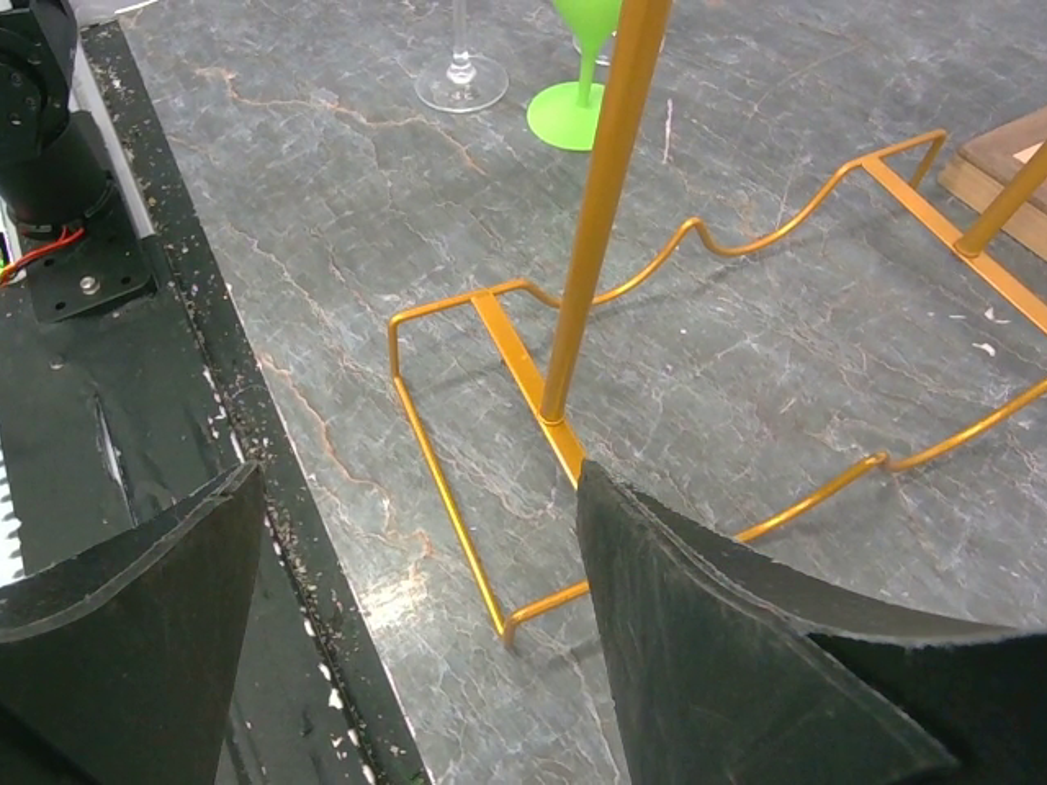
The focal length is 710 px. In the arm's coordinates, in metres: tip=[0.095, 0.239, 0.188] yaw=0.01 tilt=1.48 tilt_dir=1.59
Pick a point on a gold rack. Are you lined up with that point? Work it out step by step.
Gold rack: pixel (614, 146)
Spot straight below the gripper: (454, 672)
Gap right in the image ≈ 0.050 m
Gap up in the image ≈ 0.081 m
Image right, in the arm's axes = (cos(yaw), sin(yaw)) = (cos(0.01), sin(0.01)) = (1.000, 0.010)
Image up, in the arm's axes = (-sin(yaw), cos(yaw)) = (-0.010, 1.000)
Move = gap right × image right + gap up × image up = 0.050 × (1.000, 0.010) + 0.081 × (-0.010, 1.000) = (0.049, 0.082) m
Target = tip + move = (0.095, 0.239) + (0.049, 0.082) = (0.144, 0.321) m
Length of the move = √(0.049² + 0.082²) = 0.096 m
Lined up (within 0.02 m)? 0.096 ≥ 0.02, so no
